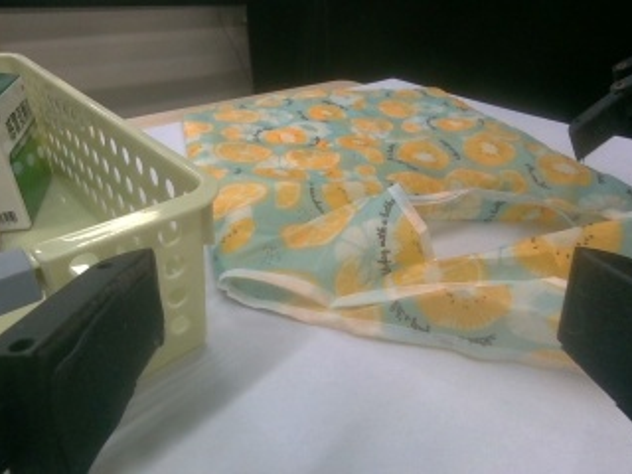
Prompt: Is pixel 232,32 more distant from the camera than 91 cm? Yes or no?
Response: Yes

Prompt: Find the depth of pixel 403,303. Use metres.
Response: The range from the camera to pixel 403,303 is 0.221 m.

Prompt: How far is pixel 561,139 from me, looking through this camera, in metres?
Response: Looking through the camera, pixel 561,139 is about 0.480 m away.

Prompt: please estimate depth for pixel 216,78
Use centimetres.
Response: Measured from the camera, pixel 216,78 is 166.2 cm away.

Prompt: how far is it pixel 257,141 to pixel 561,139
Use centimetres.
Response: The distance separating pixel 257,141 and pixel 561,139 is roughly 34.0 cm.

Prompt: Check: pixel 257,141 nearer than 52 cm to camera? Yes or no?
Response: Yes

